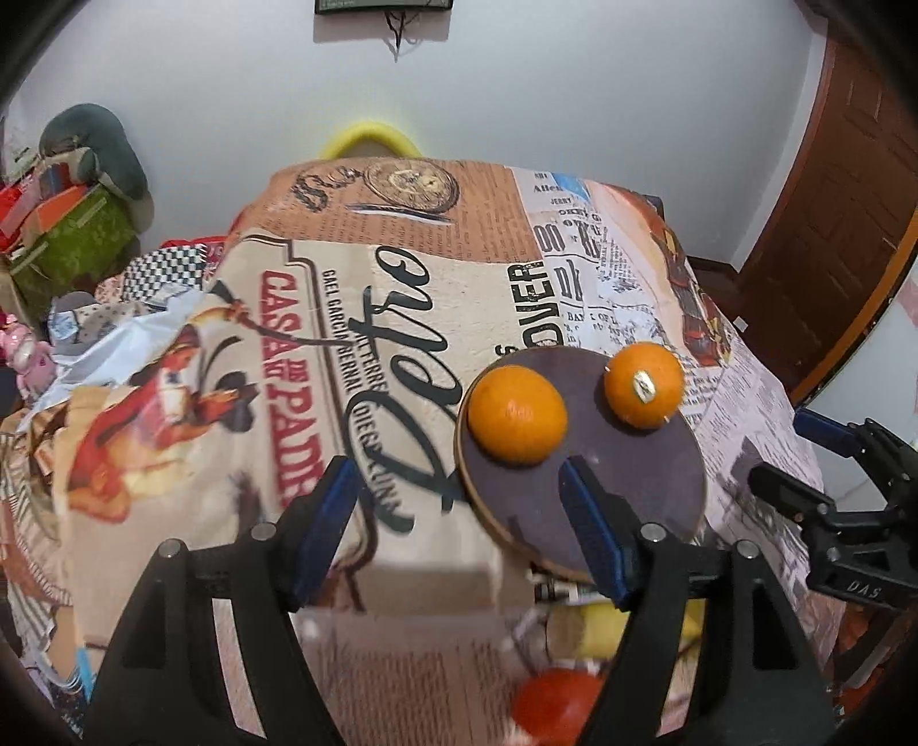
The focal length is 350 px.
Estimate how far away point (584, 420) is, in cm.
25.7
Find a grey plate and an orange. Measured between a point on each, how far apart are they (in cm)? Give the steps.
Grey plate: pixel (654, 470), depth ~ 23.3 cm
Orange: pixel (517, 415), depth ~ 19.7 cm
Gap across the image ~ 12.7 cm
Depth gap = 23.3 - 19.7 = 3.6 cm
Total distance = sqrt(gap across the image**2 + depth gap**2) = sqrt(12.7**2 + 3.6**2) = 13.2 cm
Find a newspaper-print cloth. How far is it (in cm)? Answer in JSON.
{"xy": [368, 286], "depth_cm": 32.6}
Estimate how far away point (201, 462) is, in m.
0.176
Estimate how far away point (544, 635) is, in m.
0.158
